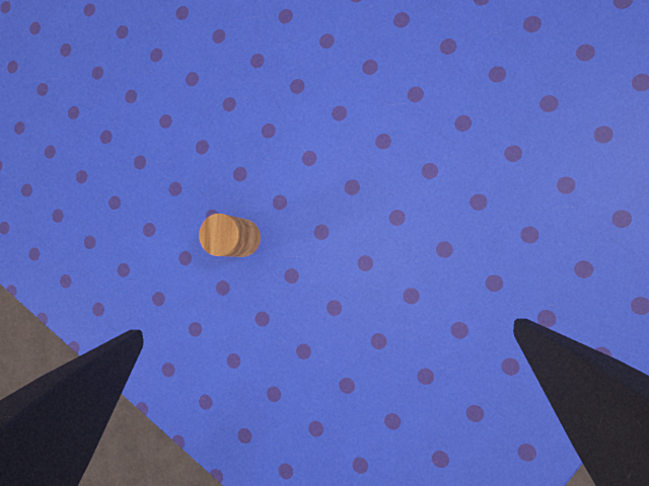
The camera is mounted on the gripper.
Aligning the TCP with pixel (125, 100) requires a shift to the left.
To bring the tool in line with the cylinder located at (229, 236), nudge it left.
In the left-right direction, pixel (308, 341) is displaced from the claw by 1.3 cm to the left.
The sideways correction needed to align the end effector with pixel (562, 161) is 18.9 cm to the right.
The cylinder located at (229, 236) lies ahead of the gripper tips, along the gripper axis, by 25.8 cm.
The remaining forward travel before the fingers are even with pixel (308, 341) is 26.0 cm.
